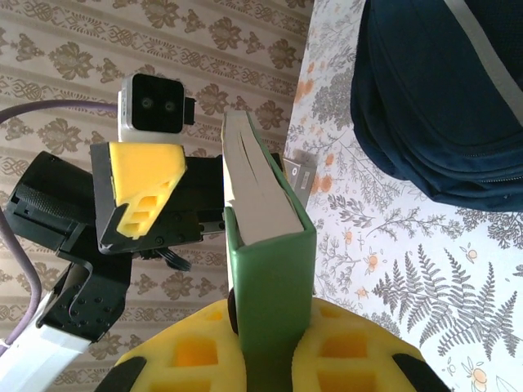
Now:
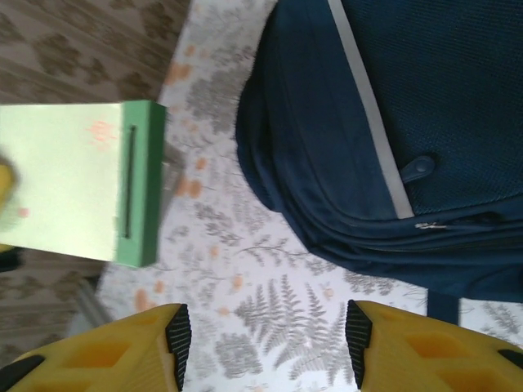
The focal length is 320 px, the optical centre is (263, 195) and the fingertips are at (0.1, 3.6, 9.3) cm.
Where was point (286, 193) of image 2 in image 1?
[401, 147]
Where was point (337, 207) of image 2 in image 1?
[455, 141]
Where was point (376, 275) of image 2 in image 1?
[518, 209]
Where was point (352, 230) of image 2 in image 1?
[477, 165]
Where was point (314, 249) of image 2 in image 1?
[438, 196]
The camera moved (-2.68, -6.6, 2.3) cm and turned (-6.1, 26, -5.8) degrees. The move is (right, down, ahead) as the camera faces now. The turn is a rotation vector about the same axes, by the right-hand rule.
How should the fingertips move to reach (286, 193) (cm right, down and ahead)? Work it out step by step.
In image 1: (401, 147)
Lens distortion: small
Without the rotation = (401, 147) rotated by (6.1, -26, 5.8) degrees = (255, 123)
Disparity in y = 123 − 193 = -70 px
Pixels from centre = 123 − 195 = -72 px
Depth = (focal length × move down − pixels from centre × move ahead) / disparity = (320 × (-6.6) − (-72) × 2.3) / (-70) = (-2112 − (-165.6)) / (-70) = -1946.4 / (-70) = 27.8 cm
Right of the camera = (x − centre x) × depth / focal length = (286 − 263) × 27.8 / 320 = 2.0 cm
Down from the camera = (y − centre y) × depth / focal length = (193 − 195) × 27.8 / 320 = -0.2 cm
Offset = (right, down, depth) − fingertips = (2.0, -0.2, 27.8) − (0.1, 3.6, 9.3) = (1.9, -3.8, 18.5) cm
Would closing now pinch that exact spot? no
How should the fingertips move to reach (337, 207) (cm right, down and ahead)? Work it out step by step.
In image 1: (455, 141)
Lens distortion: small
Without the rotation = (455, 141) rotated by (6.1, -26, 5.8) degrees = (298, 126)
Disparity in y = 126 − 207 = -81 px
Pixels from centre = 126 − 195 = -69 px
Depth = (focal length × move down − pixels from centre × move ahead) / disparity = (320 × (-6.6) − (-69) × 2.3) / (-81) = (-2112 − (-158.7)) / (-81) = -1953.3 / (-81) = 24.1 cm
Right of the camera = (x − centre x) × depth / focal length = (337 − 263) × 24.1 / 320 = 5.6 cm
Down from the camera = (y − centre y) × depth / focal length = (207 − 195) × 24.1 / 320 = 0.9 cm
Offset = (right, down, depth) − fingertips = (5.6, 0.9, 24.1) − (0.1, 3.6, 9.3) = (5.5, -2.7, 14.8) cm
Would closing now pinch that exact spot? no
